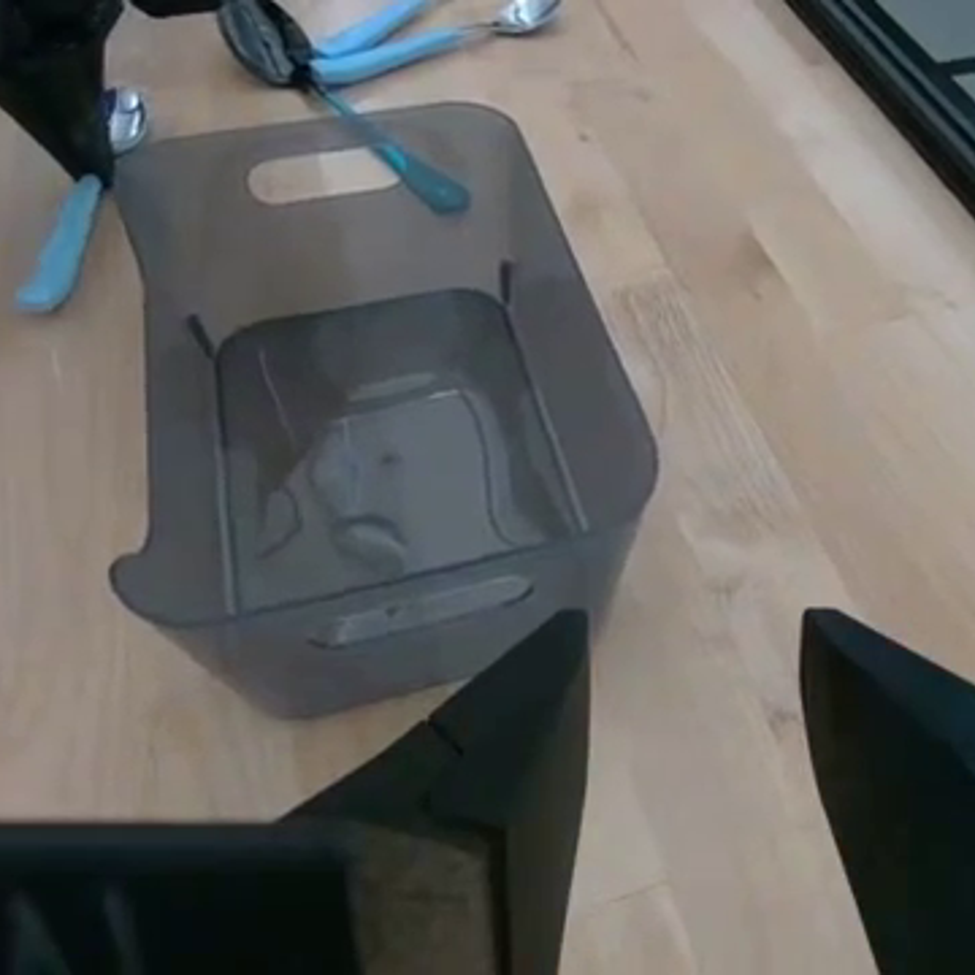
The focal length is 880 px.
lateral delta fingertips to the grey bin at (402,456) left by 3.5 inches
Going 3.7 inches along the direction the fingers point: short of the grey bin still? (yes/no) yes
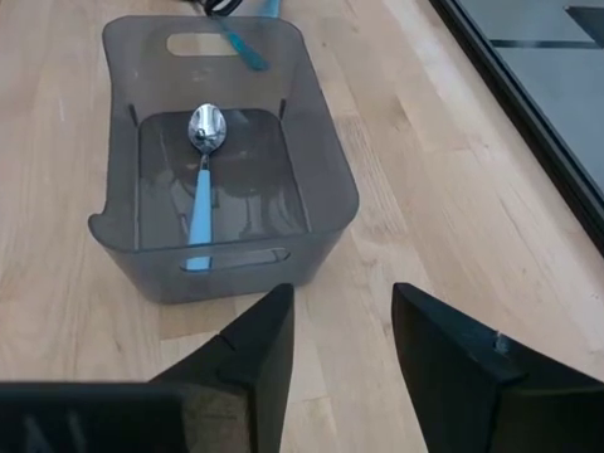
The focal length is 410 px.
lateral delta fingertips to the smoky grey plastic bin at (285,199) left by 1.0 inches
Going 10 inches along the direction the fingers point: short of the smoky grey plastic bin still? (yes/no) no
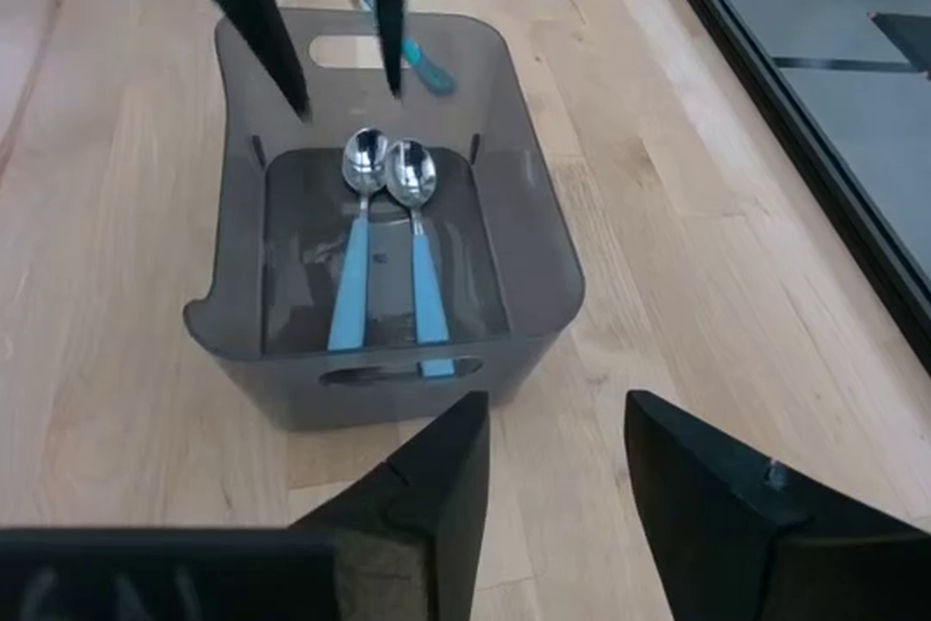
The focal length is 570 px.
lateral delta fingertips to the blue handle at (426,286) left by 2.0 inches
Going 2.9 inches along the direction the fingers point: short of the blue handle at (426,286) still? (yes/no) yes
